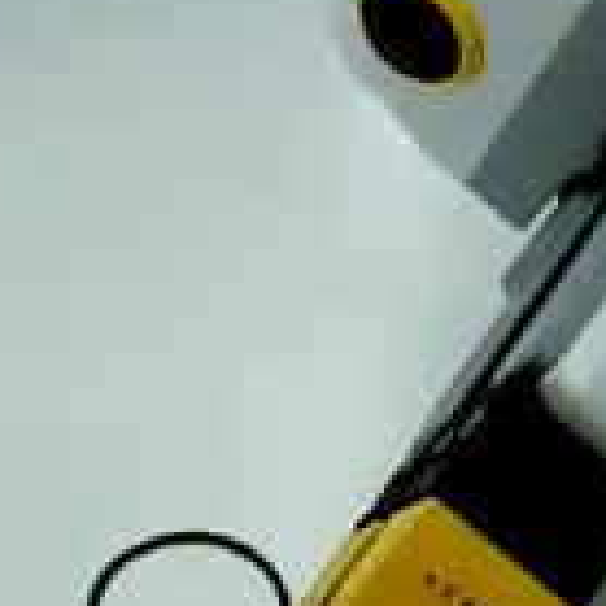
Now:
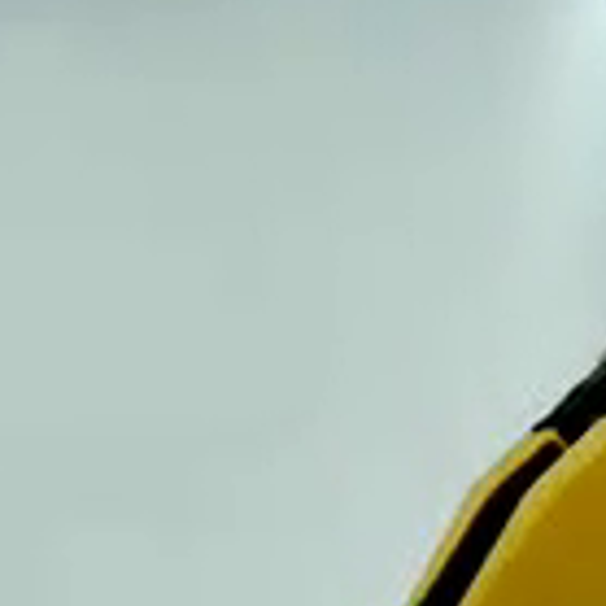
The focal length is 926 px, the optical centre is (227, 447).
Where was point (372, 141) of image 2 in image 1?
[108, 150]
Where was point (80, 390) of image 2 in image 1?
out of view
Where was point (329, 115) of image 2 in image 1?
[72, 129]
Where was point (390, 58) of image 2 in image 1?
[146, 70]
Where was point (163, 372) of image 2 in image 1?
out of view
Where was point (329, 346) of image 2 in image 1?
[23, 343]
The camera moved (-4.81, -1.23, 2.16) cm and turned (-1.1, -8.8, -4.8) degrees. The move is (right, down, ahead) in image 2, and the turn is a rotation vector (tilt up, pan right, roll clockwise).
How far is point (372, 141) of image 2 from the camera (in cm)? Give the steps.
Same point in image 1: (108, 150)
Lens distortion: too large to triangulate
Depth by eye: about 42.3 cm
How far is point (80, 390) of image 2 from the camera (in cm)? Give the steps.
Same point in image 1: out of view, so can't triangulate
Depth by eye: about 26.7 cm
